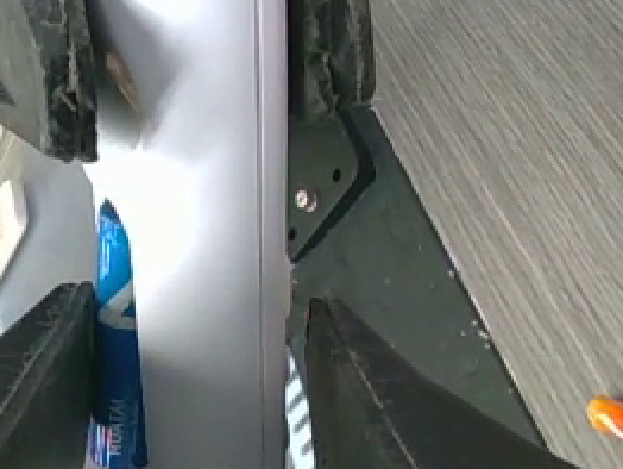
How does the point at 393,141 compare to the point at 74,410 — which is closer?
the point at 74,410

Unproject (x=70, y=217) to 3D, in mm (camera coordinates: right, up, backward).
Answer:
(-183, 13, -693)

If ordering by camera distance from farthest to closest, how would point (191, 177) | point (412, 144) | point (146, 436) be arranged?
point (412, 144)
point (146, 436)
point (191, 177)

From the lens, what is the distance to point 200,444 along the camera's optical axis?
0.12 m

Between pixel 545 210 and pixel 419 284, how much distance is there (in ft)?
0.22

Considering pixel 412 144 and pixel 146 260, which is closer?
pixel 146 260

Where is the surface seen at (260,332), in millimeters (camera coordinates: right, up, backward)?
(-6, -12, -113)

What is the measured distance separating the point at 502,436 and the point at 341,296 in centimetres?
32.3

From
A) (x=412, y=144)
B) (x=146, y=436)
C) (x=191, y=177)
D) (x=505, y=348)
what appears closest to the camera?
(x=191, y=177)

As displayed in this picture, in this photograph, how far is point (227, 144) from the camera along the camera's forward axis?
0.10 metres

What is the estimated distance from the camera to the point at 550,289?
32.0cm

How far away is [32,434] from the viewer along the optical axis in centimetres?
9.3

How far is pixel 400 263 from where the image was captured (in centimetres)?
38.3

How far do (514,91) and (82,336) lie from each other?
251 millimetres

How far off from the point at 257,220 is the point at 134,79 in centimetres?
2.1

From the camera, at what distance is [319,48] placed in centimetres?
10.0

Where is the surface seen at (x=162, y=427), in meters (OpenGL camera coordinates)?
(-0.020, -0.026, -0.124)

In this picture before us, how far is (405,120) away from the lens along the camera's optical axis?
1.282 ft

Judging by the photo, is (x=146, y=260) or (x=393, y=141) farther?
(x=393, y=141)

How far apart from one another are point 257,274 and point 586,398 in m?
0.22

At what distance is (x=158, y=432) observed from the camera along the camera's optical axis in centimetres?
12.6

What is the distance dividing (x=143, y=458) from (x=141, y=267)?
3.5cm

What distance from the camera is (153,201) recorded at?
108 mm
